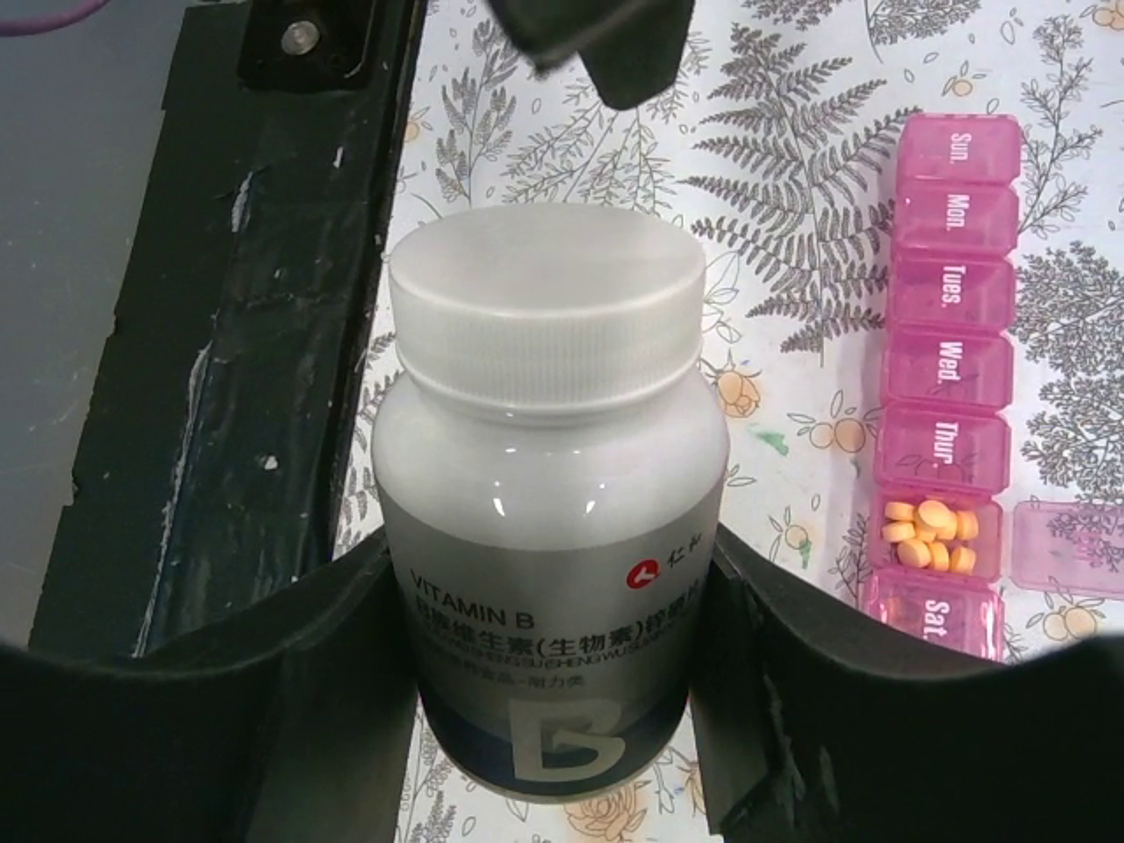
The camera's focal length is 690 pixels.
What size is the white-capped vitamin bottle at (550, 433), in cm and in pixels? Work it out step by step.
Real size ~ 9.0 cm
Edges: (550, 204), (550, 799)
Apparent size = 799 - 204 = 595 px
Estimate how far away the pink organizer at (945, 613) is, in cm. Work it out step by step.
Real size ~ 4.1 cm
Edges: (865, 588), (1001, 627)
Apparent size = sqrt((1001 - 865)**2 + (627 - 588)**2) = 141 px
Depth = focal length * real size / apparent size = 690 * 4.1 / 141 = 20.1 cm
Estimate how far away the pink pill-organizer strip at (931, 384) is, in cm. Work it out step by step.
Real size ~ 4.1 cm
Edges: (883, 382), (1012, 388)
Apparent size = sqrt((1012 - 883)**2 + (388 - 382)**2) = 129 px
Depth = focal length * real size / apparent size = 690 * 4.1 / 129 = 21.9 cm
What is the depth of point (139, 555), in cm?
29.0
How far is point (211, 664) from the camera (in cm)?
6.6
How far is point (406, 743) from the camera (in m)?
0.12
